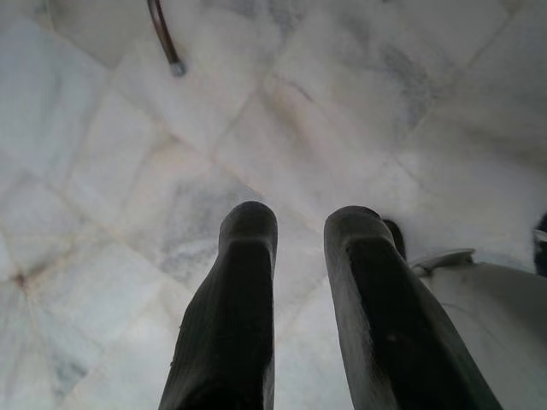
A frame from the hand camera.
Tell me the distance from the viewpoint to the point at <77, 114>. Give it in mm.
About 696 millimeters
Find the distance between the point at <472, 94> and the camera. Give it in mm.
About 568 millimeters
For this image, determine the depth of the point at <113, 114>. Give it in mm.
About 679 millimeters
Can you tell how far the point at <279, 29> is from the camera? Give it in mm.
About 616 millimeters
please estimate depth for the point at <437, 205>
Give it in mm.
About 593 millimeters
I want to know how far the point at <472, 94> is from the point at <185, 278>. Give it in mm.
About 606 millimeters
What's the range from the camera to the point at <501, 44>? Give it in mm.
About 557 millimeters
What's the camera depth reading for the point at <185, 278>? Give it in mm.
About 676 millimeters
